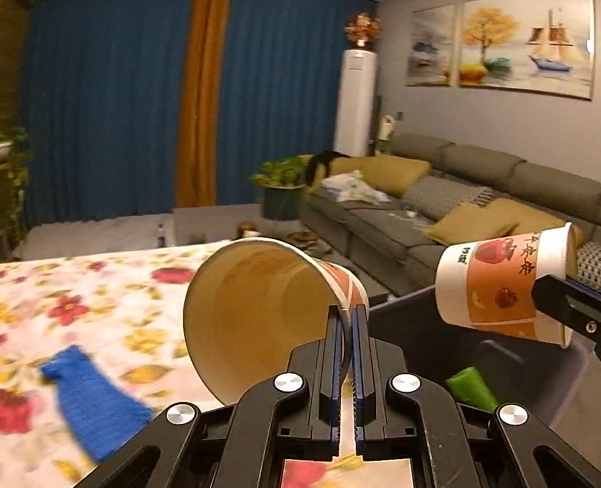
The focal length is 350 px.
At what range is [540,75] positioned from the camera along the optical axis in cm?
163.3

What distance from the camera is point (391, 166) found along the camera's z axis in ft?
8.574

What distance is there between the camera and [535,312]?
0.454ft

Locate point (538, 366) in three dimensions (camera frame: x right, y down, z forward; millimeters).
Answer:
(278, 152, 323)

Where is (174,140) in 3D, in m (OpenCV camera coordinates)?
(-1.148, -0.905, 2.863)

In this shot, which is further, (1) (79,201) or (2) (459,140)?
(1) (79,201)

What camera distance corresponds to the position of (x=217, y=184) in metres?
3.148

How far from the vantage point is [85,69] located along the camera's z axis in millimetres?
2293

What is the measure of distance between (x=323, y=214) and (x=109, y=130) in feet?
6.618

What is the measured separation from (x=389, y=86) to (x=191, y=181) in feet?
6.990

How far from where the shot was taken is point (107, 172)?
2.699m

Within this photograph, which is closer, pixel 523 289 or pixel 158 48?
pixel 523 289

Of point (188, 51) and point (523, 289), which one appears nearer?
point (523, 289)

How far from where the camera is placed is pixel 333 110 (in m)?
3.319

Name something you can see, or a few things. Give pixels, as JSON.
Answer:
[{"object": "floral worktop", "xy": [11, 324]}]

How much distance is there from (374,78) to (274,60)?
991mm

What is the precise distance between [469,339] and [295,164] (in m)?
1.241

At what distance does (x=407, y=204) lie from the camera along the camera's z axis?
7.520 feet
